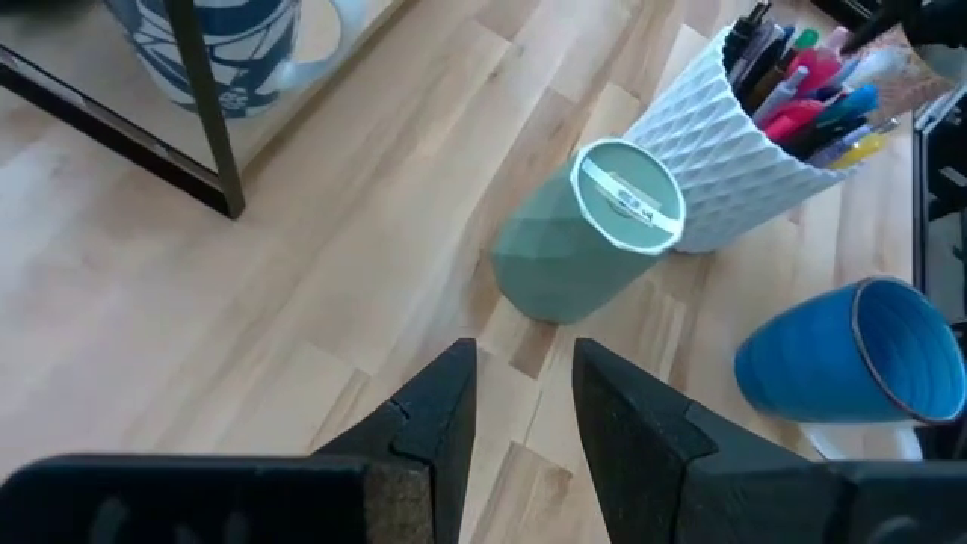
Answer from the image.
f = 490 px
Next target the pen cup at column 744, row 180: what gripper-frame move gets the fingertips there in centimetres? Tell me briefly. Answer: Approximately 14.7 cm right, 0.9 cm up and 20.4 cm forward.
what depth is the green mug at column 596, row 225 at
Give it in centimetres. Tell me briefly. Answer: 24.1 cm from the camera.
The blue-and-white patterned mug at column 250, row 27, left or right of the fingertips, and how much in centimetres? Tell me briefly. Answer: 10.7 cm left or so.
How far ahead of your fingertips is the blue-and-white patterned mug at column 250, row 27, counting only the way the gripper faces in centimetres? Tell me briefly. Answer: 12.3 cm in the pointing direction.
